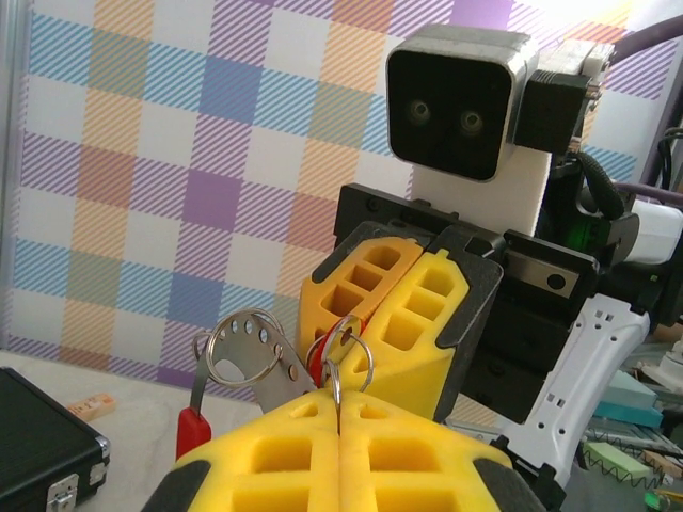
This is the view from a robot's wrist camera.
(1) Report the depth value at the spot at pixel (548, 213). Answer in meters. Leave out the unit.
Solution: 0.248
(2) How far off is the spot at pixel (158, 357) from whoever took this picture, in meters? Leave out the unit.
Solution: 0.739
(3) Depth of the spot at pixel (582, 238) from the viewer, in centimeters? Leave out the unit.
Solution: 24.3
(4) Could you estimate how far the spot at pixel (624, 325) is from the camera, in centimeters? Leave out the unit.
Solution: 42.3
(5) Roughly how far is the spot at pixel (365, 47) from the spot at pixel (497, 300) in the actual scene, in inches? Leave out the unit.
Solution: 23.2
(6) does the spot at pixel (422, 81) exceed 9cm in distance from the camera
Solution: Yes.
